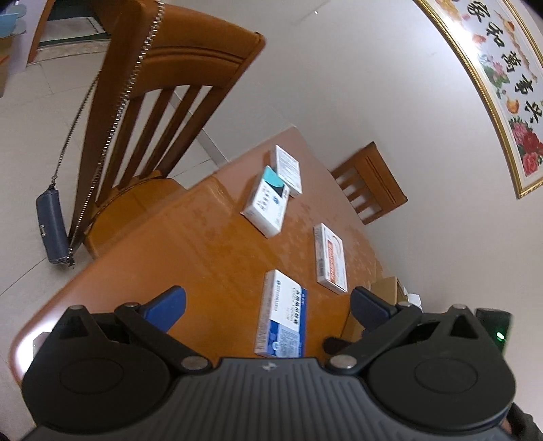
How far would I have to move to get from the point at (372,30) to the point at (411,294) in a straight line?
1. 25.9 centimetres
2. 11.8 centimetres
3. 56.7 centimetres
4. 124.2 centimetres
4
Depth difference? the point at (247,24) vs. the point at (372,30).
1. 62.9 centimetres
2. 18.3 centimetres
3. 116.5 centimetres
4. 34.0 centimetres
2
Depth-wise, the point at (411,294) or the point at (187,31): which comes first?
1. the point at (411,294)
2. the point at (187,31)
2
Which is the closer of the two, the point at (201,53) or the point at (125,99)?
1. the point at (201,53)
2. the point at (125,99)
2
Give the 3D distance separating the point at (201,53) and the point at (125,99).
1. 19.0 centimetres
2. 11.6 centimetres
1
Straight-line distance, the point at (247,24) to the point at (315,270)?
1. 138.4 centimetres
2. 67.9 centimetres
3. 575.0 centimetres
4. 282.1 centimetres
1
